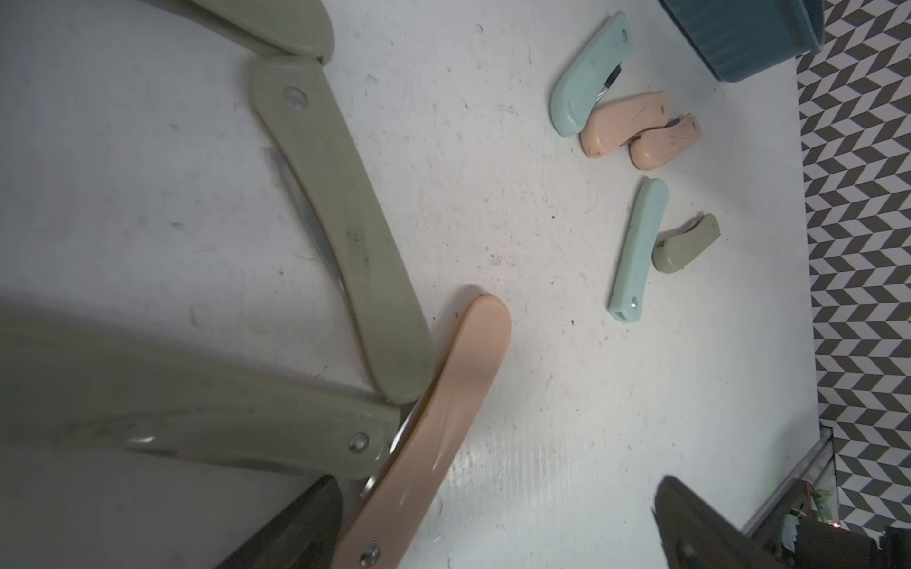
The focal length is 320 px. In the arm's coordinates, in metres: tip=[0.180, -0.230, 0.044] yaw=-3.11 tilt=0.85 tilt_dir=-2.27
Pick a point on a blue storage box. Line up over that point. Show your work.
Blue storage box: pixel (745, 36)
Where the gripper would land: (447, 464)
Error right in the picture ≈ 0.250 m
Error up in the picture ≈ 0.272 m
Picture right, in the arm's axes = (cos(yaw), sin(yaw)) = (cos(-3.11), sin(-3.11)) = (-1.000, -0.032)
Picture up, in the arm's axes = (-sin(yaw), cos(yaw)) = (0.032, -1.000)
Move = error right · picture right + error up · picture up = 0.250 · (-1.000, -0.032) + 0.272 · (0.032, -1.000) = (-0.241, -0.280) m
Target = tip + move = (0.180, -0.230) + (-0.241, -0.280) = (-0.061, -0.510) m
Distance to move = √((-0.241)² + (-0.280)²) = 0.369 m
Lined up already (within 0.02 m)? 0.369 ≥ 0.02, so no
